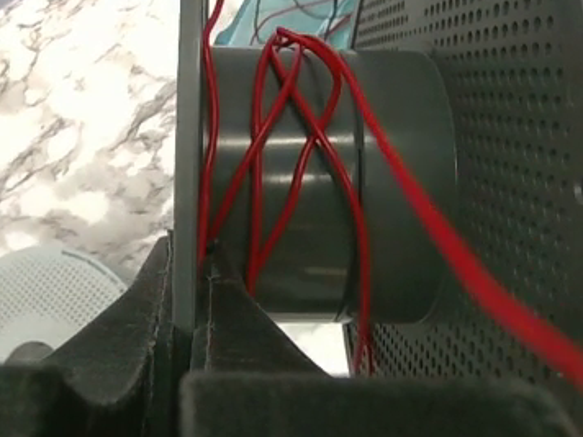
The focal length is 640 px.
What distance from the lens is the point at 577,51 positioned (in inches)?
4.47

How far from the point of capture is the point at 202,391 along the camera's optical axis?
0.034m

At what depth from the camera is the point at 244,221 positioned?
0.155 meters

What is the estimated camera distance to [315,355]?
0.490m

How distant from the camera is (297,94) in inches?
6.16

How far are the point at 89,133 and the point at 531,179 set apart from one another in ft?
1.688

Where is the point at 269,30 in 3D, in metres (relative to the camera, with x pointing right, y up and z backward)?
(-0.018, 0.148, -0.495)

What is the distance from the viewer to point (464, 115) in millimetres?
157

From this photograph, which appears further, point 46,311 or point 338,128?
point 46,311

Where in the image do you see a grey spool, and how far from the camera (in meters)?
(413, 117), 0.162 meters

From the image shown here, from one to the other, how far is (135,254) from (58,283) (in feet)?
0.263

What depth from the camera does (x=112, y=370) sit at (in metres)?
0.074

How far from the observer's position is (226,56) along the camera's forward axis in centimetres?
16.1

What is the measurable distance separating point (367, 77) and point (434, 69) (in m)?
0.019

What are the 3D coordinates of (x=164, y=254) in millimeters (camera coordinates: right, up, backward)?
(-26, -7, -128)

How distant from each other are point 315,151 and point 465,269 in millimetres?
44

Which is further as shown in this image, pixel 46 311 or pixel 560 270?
pixel 46 311

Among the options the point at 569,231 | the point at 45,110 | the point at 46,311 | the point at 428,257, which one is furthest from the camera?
the point at 45,110
